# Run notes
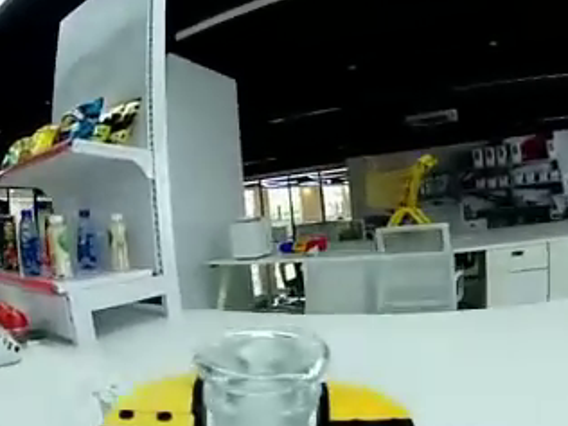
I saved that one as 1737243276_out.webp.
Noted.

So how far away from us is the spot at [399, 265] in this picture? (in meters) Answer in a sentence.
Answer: From where the picture was taken, the spot at [399, 265] is about 1.061 metres away.
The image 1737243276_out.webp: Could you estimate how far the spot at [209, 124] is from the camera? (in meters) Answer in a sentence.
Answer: The distance from the camera to the spot at [209, 124] is 3.509 metres.
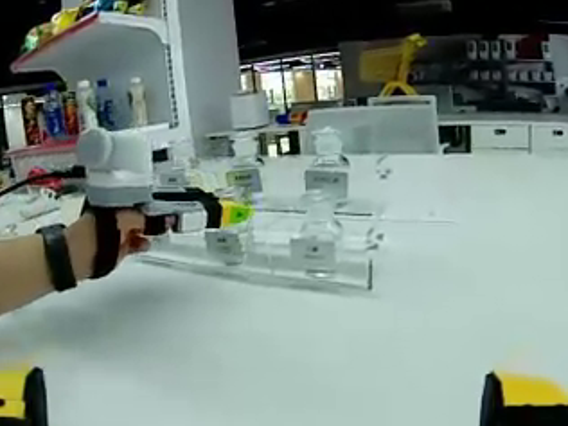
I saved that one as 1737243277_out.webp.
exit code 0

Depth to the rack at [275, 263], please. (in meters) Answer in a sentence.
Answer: The camera sees the rack at [275, 263] at a depth of 0.416 metres.
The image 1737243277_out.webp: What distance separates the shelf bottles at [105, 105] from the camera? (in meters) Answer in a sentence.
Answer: The picture puts the shelf bottles at [105, 105] at a depth of 1.312 metres.
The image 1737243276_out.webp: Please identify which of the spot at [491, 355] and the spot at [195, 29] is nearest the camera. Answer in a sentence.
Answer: Weighing the spot at [491, 355] against the spot at [195, 29] for camera distance, the nearer is the spot at [491, 355].
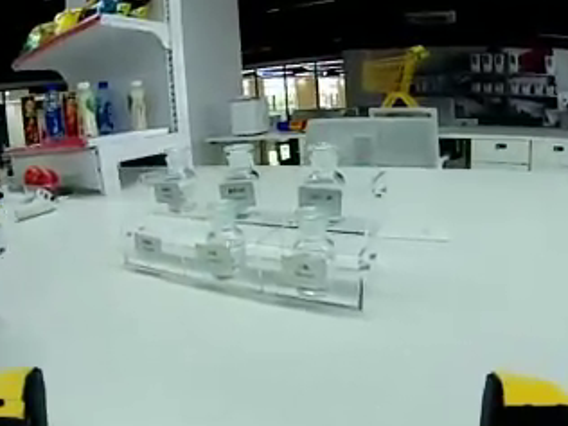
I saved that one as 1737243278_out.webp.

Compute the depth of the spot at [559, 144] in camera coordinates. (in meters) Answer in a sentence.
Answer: The estimated depth of the spot at [559, 144] from the camera is 1.915 metres.
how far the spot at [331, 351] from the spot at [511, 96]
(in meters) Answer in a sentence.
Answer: The 3D distance between the spot at [331, 351] and the spot at [511, 96] comes to 5.426 metres.
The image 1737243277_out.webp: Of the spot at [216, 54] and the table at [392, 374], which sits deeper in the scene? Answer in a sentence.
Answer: Comparing how far the spot at [216, 54] and the table at [392, 374] are from the camera, the farther is the spot at [216, 54].
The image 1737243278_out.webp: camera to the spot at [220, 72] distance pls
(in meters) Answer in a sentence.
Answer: The camera sees the spot at [220, 72] at a depth of 3.486 metres.
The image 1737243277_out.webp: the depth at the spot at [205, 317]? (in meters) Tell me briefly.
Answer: The spot at [205, 317] sits 0.357 metres from the camera.
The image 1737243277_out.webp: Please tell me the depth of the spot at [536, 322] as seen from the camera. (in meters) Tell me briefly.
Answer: The depth of the spot at [536, 322] is 0.273 metres.
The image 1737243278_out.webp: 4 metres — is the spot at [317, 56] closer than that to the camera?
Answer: Nope
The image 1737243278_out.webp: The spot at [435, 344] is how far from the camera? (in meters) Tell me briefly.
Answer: The spot at [435, 344] sits 0.304 metres from the camera.
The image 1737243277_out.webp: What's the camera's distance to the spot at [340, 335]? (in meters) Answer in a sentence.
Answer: The spot at [340, 335] lies at roughly 0.311 metres from the camera.
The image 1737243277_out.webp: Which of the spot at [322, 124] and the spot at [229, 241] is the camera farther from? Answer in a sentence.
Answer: Comparing the spot at [229, 241] and the spot at [322, 124], the more distant object is the spot at [322, 124].
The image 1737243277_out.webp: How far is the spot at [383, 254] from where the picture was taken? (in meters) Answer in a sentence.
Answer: The picture puts the spot at [383, 254] at a depth of 0.461 metres.
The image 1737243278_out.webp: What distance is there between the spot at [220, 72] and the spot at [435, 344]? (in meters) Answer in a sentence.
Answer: The 3D distance between the spot at [220, 72] and the spot at [435, 344] comes to 3.589 metres.
